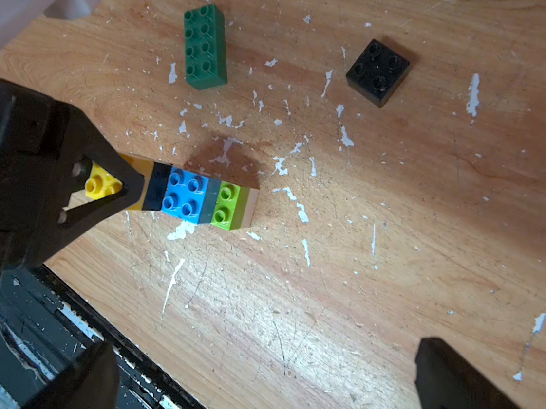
What's the grasp width for the square black brick near [376, 72] (inches)? Tell me briefly.
Answer:
Roughly 1.4 inches.
Do you know how wide the long dark green brick near [205, 46] is (inches)? Tell me briefly.
Answer:
Something like 1.4 inches.
Which is farther away in this picture, the long dark green brick near [205, 46] or the square black brick near [376, 72]? Answer in a sentence.
Answer:
The long dark green brick is the farther one.
